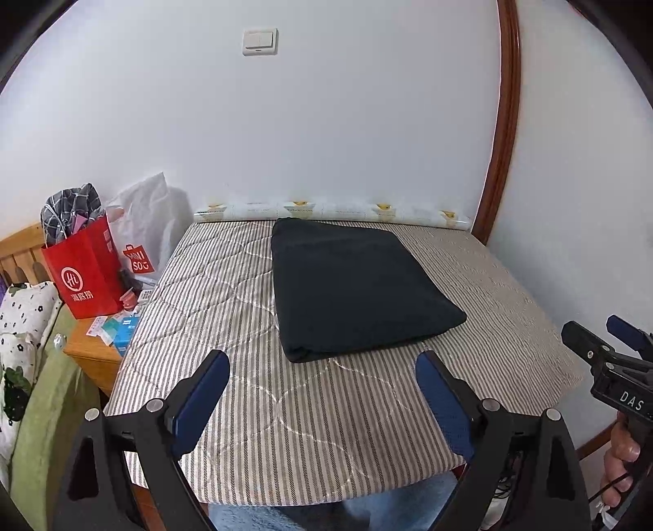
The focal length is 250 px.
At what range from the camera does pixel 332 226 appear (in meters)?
0.542

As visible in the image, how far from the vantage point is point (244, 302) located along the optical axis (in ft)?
1.340

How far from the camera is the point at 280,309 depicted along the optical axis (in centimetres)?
36.0

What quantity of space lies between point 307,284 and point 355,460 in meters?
0.255

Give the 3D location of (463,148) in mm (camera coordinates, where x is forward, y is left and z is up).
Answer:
(628, -450, 432)

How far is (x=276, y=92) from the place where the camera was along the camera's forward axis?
1.604ft

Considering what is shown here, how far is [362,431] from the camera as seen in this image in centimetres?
25.1

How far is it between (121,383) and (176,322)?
141 mm

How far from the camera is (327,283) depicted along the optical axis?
1.255 ft

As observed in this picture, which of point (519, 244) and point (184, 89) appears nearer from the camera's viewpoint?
point (184, 89)

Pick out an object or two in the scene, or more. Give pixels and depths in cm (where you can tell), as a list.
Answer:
- dark folded garment (355, 286): 37.6 cm
- red paper bag (85, 274)
- white bag (146, 228): 52.6 cm
- striped quilted table cover (326, 428): 25.4 cm

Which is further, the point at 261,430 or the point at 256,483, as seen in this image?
the point at 261,430

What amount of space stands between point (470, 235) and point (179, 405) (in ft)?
2.936

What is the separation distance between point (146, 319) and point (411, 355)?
0.440m

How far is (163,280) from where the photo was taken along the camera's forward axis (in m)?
0.433

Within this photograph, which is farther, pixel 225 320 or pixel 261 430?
pixel 225 320

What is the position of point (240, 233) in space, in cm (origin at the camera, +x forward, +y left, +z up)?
(59.8, 20.7, 12.6)

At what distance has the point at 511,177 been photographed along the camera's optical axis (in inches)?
24.19
